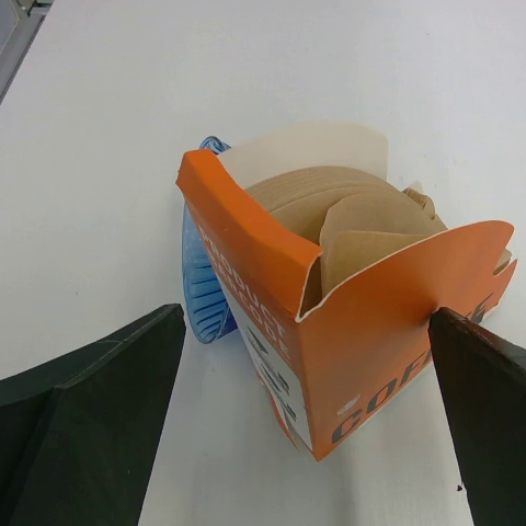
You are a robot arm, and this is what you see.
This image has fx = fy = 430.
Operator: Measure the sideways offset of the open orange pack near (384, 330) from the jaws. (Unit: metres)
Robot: 0.023 metres to the right to line up with the open orange pack near (384, 330).
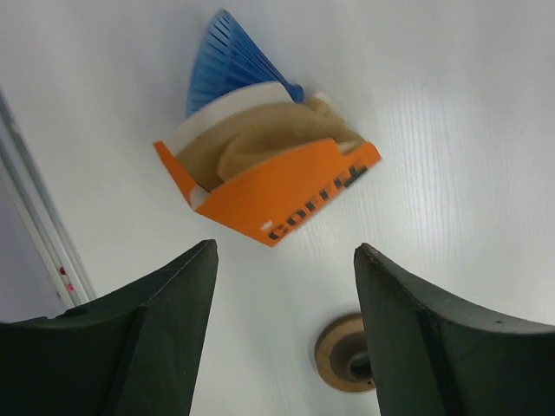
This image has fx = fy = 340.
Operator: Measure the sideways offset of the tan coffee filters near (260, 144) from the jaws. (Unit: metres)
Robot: 0.017 metres to the left to line up with the tan coffee filters near (260, 144).
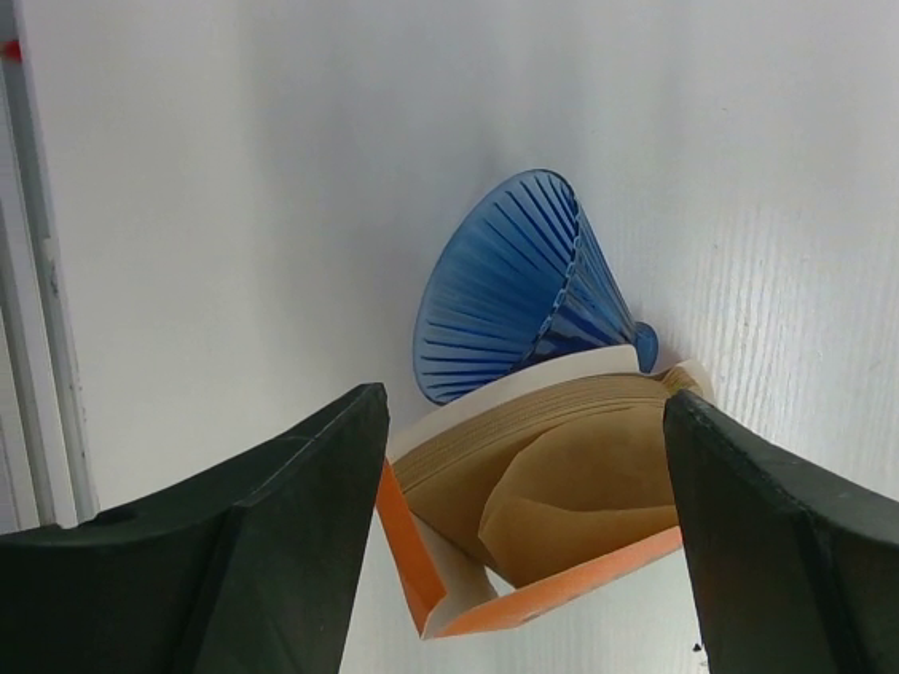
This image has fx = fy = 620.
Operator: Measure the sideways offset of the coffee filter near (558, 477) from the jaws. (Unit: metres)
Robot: 0.013 metres to the right to line up with the coffee filter near (558, 477).
